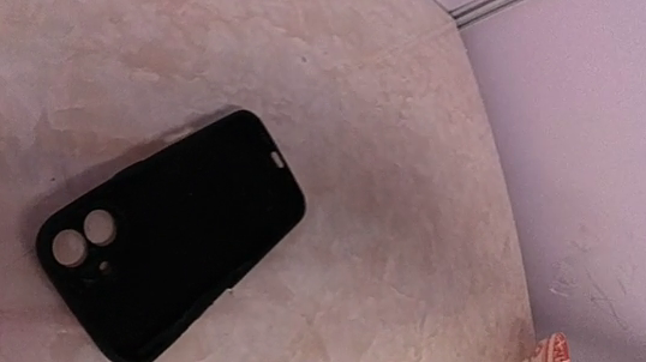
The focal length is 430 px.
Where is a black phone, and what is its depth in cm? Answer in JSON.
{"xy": [141, 253], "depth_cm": 18.5}
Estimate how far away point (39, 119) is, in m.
0.165
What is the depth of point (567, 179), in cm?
62.5
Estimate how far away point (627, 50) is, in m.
0.539
